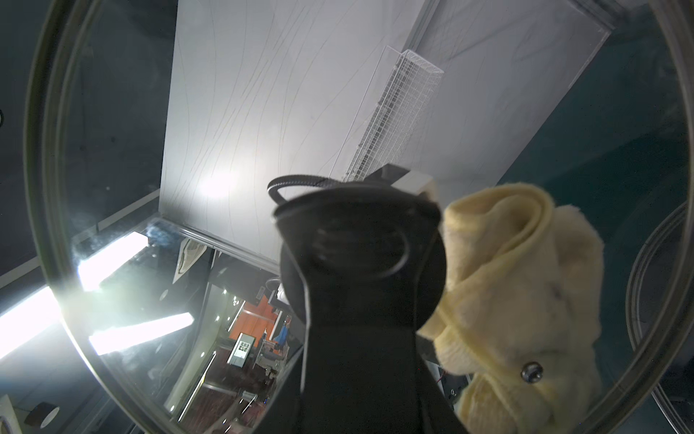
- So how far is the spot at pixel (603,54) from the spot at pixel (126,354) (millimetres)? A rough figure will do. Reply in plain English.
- A straight line from the spot at pixel (603,54) to the spot at pixel (126,354) would be 894 millimetres long.
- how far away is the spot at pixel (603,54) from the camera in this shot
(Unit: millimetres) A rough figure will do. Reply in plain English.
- Relative to the camera, the spot at pixel (603,54) sits at a depth of 549 millimetres.
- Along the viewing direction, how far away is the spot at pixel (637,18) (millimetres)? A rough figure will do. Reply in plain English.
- From the lens, the spot at pixel (637,18) is about 511 millimetres away.
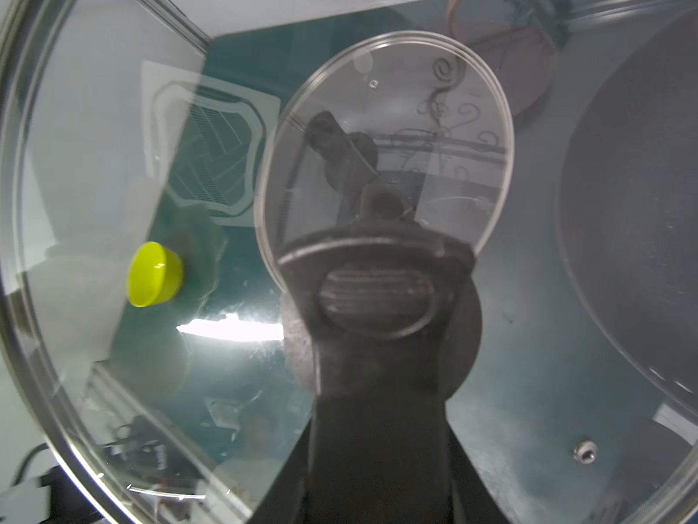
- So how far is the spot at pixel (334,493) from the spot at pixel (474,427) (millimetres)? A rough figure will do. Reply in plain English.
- A straight line from the spot at pixel (334,493) to the spot at pixel (474,427) would be 296 millimetres long.
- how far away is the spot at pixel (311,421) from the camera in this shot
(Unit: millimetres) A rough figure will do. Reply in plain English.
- Relative to the camera, the spot at pixel (311,421) sits at a depth of 75 millimetres.
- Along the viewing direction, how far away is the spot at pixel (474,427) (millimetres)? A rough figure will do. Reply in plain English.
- From the lens, the spot at pixel (474,427) is about 300 millimetres away.
